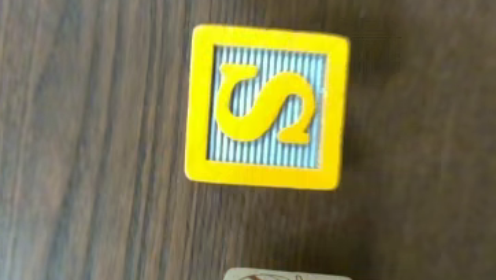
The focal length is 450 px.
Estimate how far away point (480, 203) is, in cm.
12.1
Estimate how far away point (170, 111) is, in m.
0.12
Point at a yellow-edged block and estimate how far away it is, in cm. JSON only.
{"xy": [267, 73], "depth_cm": 8.6}
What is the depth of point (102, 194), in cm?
11.7
